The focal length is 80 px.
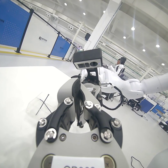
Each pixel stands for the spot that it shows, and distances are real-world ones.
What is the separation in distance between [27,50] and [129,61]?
4991 mm

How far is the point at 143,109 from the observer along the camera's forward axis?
147.40 inches

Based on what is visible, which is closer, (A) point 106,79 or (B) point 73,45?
(A) point 106,79

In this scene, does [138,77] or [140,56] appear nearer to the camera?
[140,56]

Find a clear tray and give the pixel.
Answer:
(33, 105)

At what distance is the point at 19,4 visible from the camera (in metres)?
1.41

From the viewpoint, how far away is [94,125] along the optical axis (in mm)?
78

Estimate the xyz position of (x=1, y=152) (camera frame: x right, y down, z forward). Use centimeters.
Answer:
(-18.4, 15.2, 13.6)

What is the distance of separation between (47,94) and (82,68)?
29.8 cm

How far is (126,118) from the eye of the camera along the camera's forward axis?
7.537 ft

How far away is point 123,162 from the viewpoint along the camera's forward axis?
4.7 centimetres

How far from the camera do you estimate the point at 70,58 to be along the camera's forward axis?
4.66 metres

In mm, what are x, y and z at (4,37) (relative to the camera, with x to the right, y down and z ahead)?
(-1756, -1029, 1452)

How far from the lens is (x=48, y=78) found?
0.54m

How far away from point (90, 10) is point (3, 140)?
497.7cm

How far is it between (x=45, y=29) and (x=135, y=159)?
3.77 m

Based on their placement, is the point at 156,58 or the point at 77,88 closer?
the point at 77,88

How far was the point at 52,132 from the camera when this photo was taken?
0.195 feet
